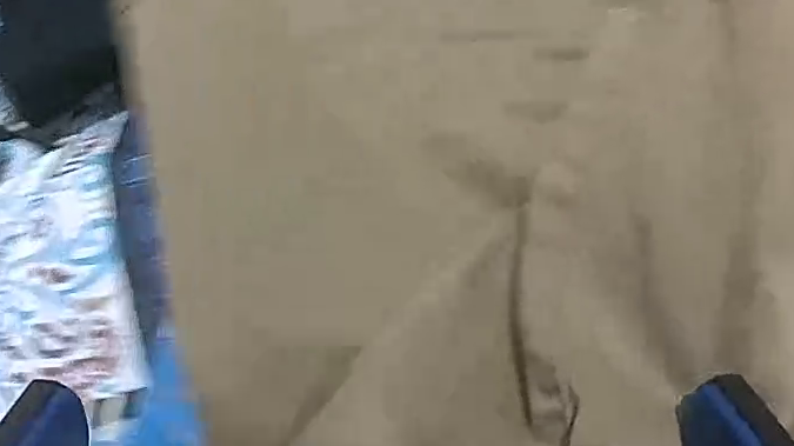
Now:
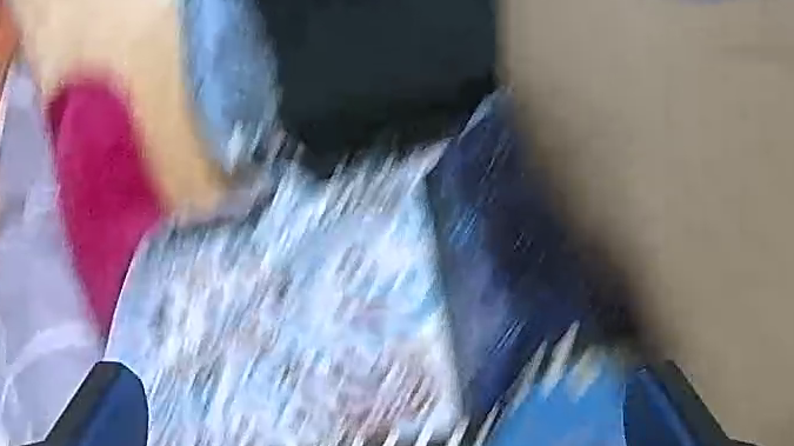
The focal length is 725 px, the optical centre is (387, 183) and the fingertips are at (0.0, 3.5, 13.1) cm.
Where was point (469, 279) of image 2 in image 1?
[142, 228]
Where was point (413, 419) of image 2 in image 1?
[99, 381]
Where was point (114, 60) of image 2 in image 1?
out of view
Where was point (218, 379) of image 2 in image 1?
out of view
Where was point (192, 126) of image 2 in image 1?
out of view
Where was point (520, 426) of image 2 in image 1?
[174, 374]
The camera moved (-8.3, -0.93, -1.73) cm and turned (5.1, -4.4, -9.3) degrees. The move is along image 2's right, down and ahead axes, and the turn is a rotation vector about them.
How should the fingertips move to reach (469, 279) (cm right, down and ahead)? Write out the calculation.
Match in image 1: (142, 228)
Lens distortion: small
Corrected for the turn = (142, 228) rotated by (-5.1, 4.4, 9.3) degrees = (192, 256)
Disparity in x = 192 - 469 = -277 px
Pixels from centre = 192 - 387 = -195 px
Depth = (focal length * move right - pixels from centre * move ahead) / disparity = (725 * (-8.3) - (-195) * (-1.73)) / (-277) = (-6017.5 - 337.35) / (-277) = -6354.85 / (-277) = 22.9 cm
Right of the camera = (x - centre x) * depth / focal length = (469 - 387) * 22.9 / 725 = 2.6 cm
Down from the camera = (y - centre y) * depth / focal length = (279 - 183) * 22.9 / 725 = 3.0 cm
From the fingertips = (right, down, depth) - fingertips = (2.6, 3.0, 22.9) - (0.0, 3.5, 13.1) = (2.6, -0.5, 9.8) cm
Would closing now pinch that exact spot? no
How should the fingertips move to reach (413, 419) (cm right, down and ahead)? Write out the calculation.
Match in image 1: (99, 381)
Lens distortion: too large to triangulate
Estimated depth ≈ 20.5 cm
Right of the camera ≈ 0.8 cm
Down from the camera ≈ 6.9 cm
From the fingertips = (right, down, depth) - fingertips = (0.8, 6.9, 20.5) - (0.0, 3.5, 13.1) = (0.8, 3.4, 7.4) cm
Would closing now pinch that exact spot? no
